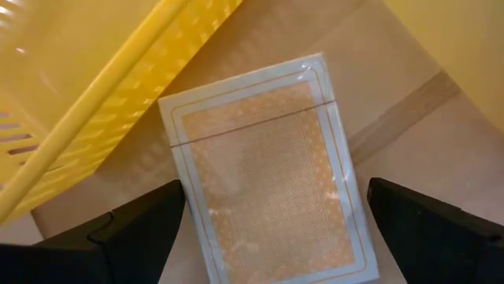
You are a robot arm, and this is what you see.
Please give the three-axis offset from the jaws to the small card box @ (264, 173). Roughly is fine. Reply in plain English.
The end effector reaches the small card box with its fingertips after moving 1 cm to the left, 1 cm up and 1 cm back.
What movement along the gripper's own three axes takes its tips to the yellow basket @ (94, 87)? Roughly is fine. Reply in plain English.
The arm brings its fingertips to the yellow basket by translating the gripper 5 cm to the left, 5 cm up and 3 cm back.
